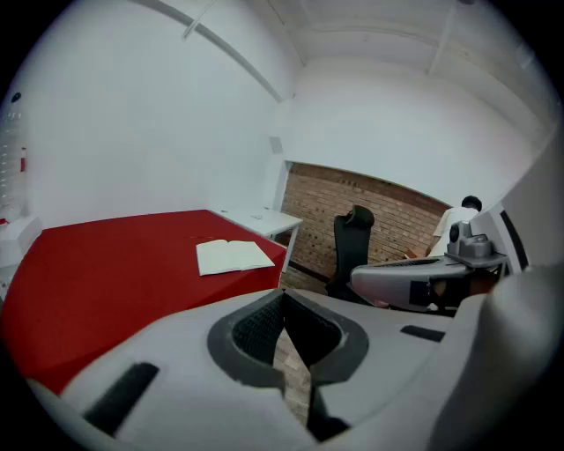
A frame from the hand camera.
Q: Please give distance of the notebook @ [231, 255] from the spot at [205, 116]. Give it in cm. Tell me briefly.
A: ~101 centimeters
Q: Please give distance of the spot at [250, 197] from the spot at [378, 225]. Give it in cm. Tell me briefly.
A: ~153 centimeters
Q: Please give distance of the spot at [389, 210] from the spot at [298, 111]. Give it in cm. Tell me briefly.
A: ~168 centimeters
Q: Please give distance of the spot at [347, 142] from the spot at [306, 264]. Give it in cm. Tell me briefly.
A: ~165 centimeters
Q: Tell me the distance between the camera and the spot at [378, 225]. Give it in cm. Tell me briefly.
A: Depth: 137 centimeters.
